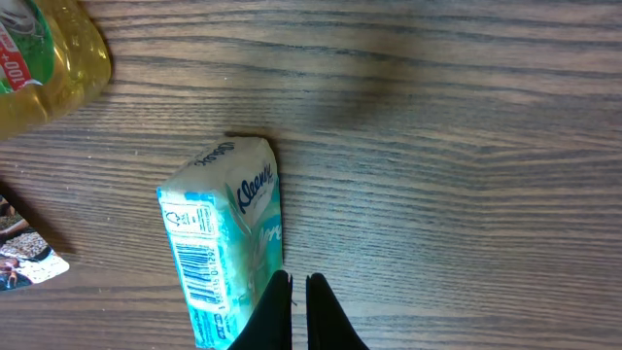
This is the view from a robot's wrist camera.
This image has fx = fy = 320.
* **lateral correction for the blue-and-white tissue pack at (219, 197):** Left by 1.0 inches.
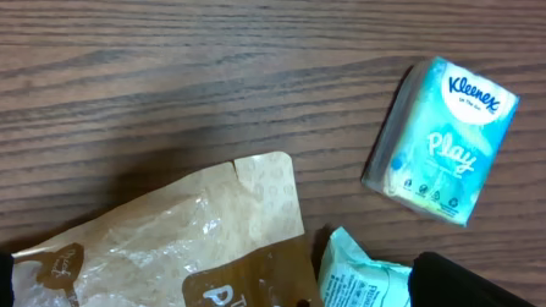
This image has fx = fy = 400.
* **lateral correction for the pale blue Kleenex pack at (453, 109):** Right by 4.5 inches.
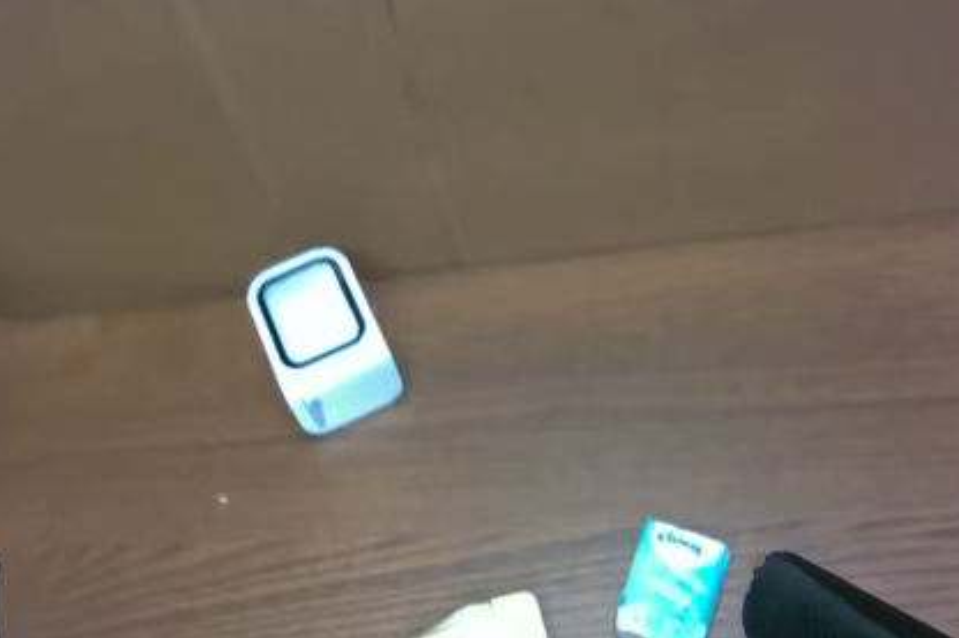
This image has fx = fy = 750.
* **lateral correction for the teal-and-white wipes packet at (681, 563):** Right by 7.0 inches.
